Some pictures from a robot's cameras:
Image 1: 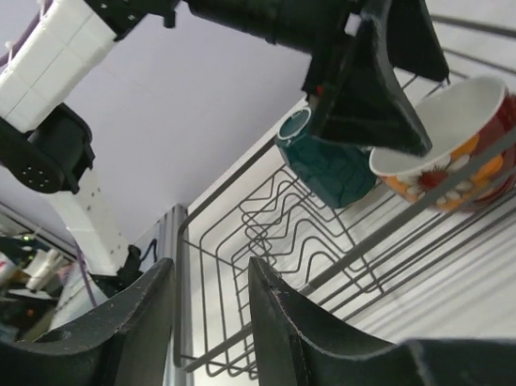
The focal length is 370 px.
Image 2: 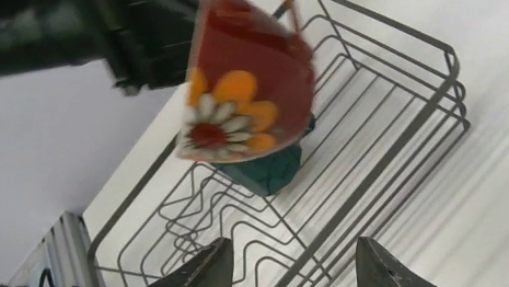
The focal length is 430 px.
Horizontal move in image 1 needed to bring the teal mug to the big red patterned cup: right.
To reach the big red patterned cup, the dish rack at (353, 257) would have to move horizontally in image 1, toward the right.
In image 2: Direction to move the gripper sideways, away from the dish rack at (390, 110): left.
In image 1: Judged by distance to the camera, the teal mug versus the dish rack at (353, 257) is farther.
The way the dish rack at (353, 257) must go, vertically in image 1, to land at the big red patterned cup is up.
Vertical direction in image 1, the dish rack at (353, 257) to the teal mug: up.
